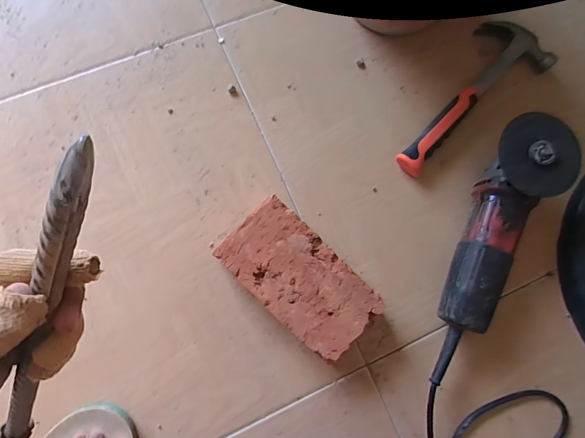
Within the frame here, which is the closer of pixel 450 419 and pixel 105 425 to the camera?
pixel 105 425

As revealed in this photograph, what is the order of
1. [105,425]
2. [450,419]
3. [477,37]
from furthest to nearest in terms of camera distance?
[477,37] → [450,419] → [105,425]

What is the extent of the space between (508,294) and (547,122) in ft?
0.72

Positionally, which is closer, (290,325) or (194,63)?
(290,325)

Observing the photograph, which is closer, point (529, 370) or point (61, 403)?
point (61, 403)

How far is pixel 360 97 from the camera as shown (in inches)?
20.09

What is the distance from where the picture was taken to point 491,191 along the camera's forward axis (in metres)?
0.44

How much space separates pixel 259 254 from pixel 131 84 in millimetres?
292

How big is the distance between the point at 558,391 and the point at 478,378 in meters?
0.11

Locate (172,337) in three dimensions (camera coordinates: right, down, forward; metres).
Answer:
(-0.146, 0.144, 0.445)

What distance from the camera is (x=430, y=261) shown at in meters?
0.48

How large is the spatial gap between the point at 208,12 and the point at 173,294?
1.273 ft

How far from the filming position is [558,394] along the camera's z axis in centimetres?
48.1

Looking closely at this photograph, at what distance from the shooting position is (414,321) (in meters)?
0.47

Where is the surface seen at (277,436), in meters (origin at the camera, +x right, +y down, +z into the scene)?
(-0.019, 0.263, 0.441)

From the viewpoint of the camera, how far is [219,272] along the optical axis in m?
0.46

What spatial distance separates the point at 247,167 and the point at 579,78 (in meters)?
0.48

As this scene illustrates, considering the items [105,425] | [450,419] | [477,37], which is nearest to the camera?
[105,425]

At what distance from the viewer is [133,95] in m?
0.49

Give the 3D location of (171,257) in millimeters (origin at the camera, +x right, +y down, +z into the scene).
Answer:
(-151, 49, 458)

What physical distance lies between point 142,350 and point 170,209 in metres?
0.17

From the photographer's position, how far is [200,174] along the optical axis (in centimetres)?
47.8

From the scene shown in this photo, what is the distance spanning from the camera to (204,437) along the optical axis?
43.6cm
